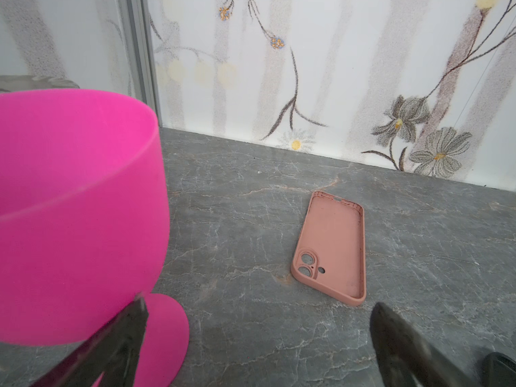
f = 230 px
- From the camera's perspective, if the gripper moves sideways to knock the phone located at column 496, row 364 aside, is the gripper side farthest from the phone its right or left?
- Left
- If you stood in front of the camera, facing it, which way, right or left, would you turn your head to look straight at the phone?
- Left
